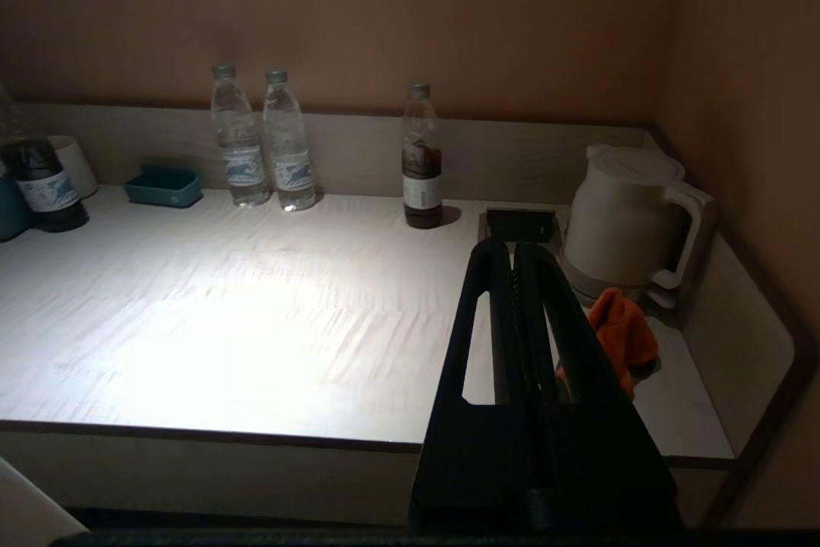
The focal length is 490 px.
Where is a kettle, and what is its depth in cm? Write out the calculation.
Position in the image: (624, 221)
Edge pixels: (570, 214), (705, 242)
Size in pixels = √((705 − 570)² + (242 − 214)²) = 138 px
Actual size ≈ 17.1 cm
Distance = focal length × actual size ÷ size in pixels = 490 × 17.1 ÷ 138 = 60.7 cm
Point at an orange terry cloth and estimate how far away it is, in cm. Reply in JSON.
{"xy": [617, 321], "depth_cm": 51.9}
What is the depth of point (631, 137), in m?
0.824
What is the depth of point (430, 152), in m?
0.759
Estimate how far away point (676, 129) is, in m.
0.720
